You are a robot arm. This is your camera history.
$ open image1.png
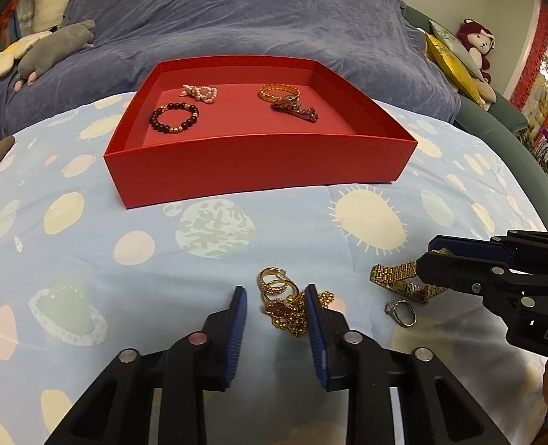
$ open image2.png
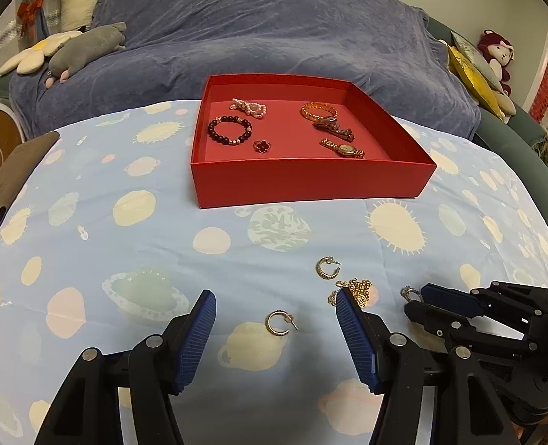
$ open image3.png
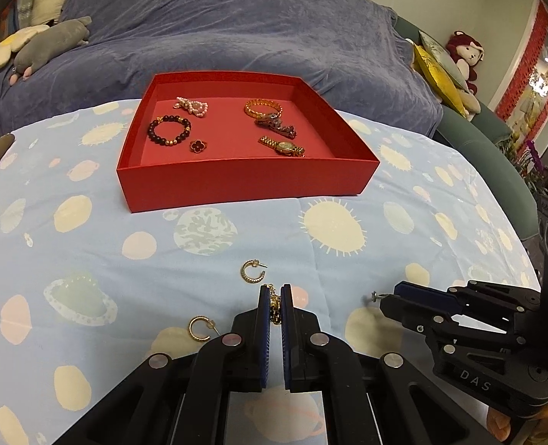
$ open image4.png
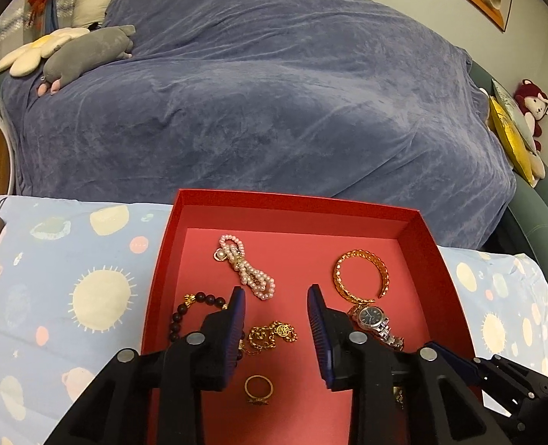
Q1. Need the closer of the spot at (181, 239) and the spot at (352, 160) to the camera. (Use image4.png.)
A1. the spot at (181, 239)

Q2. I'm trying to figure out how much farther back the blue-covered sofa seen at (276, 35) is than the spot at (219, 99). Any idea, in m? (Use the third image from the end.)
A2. about 0.478m

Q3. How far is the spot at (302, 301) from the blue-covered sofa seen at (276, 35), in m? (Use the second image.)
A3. about 1.108m

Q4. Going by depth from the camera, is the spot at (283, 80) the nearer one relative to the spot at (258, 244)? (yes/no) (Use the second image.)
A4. no

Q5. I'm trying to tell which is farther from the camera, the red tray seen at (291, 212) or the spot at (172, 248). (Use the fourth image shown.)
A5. the red tray seen at (291, 212)

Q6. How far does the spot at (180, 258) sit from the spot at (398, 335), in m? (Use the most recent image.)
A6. about 0.208m

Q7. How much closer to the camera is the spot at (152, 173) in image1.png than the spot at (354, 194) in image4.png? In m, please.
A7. 0.533m

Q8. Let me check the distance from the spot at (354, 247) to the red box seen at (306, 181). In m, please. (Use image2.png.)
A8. about 0.068m

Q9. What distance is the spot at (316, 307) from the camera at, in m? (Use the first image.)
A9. about 0.098m

